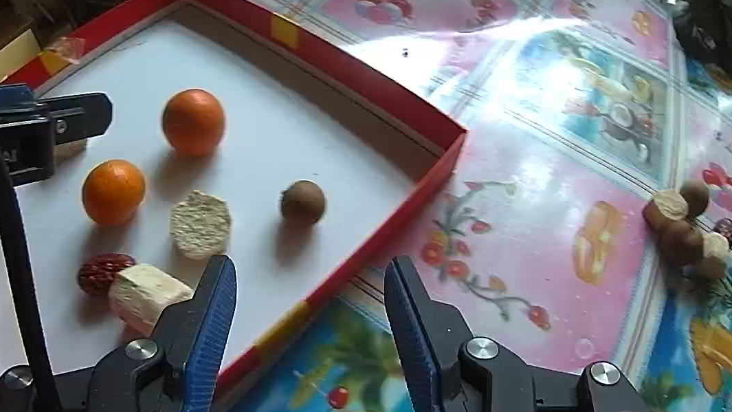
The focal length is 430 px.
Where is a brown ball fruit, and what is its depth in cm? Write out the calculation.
Position in the image: (302, 201)
Edges: (281, 199), (325, 205)
Size in the image = sqrt((325 - 281)^2 + (205 - 199)^2) = 44 px
Real size ≈ 2.0 cm
Distance from the camera = focal length * real size / size in the image = 430 * 2.0 / 44 = 19.5 cm
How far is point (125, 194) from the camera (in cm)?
18.2
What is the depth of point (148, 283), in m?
0.157
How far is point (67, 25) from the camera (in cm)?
153.9
